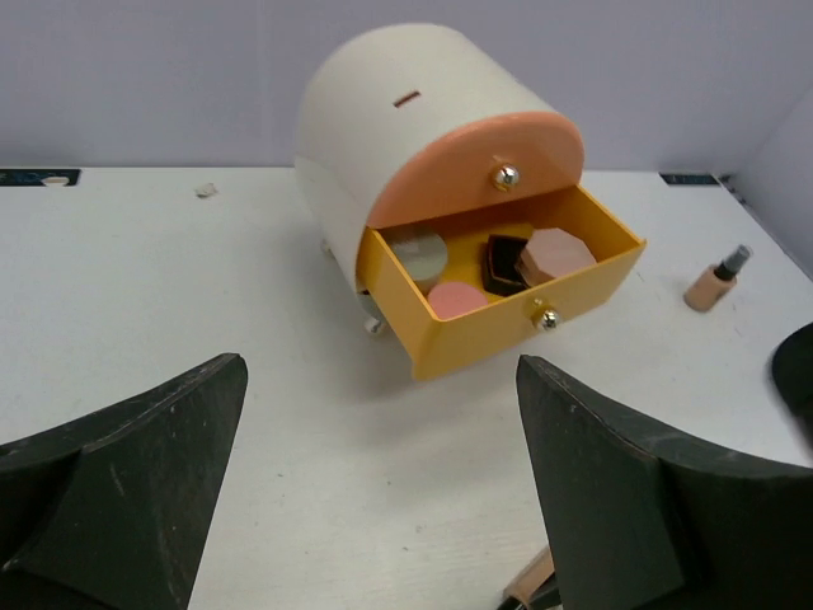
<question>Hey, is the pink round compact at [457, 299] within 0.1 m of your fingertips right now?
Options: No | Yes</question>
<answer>No</answer>
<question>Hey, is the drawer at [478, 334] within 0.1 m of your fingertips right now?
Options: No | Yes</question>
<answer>No</answer>
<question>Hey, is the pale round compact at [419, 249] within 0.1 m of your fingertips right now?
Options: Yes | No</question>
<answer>No</answer>
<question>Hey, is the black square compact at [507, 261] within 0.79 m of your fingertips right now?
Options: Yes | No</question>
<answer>Yes</answer>
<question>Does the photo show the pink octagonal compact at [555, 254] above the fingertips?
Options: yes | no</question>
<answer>yes</answer>
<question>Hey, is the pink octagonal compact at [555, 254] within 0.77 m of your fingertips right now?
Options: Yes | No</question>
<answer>Yes</answer>
